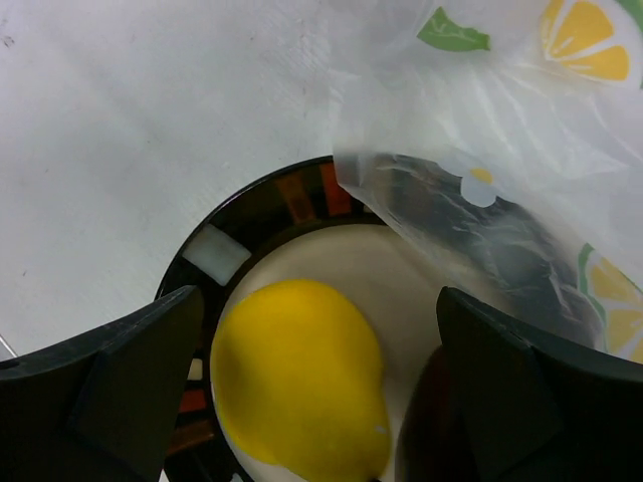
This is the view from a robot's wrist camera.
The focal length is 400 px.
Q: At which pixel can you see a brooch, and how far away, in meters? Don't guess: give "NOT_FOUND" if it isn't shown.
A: NOT_FOUND
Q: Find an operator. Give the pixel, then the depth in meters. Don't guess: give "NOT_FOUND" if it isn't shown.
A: NOT_FOUND
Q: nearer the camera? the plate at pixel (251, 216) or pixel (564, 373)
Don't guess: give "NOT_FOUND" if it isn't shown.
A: pixel (564, 373)
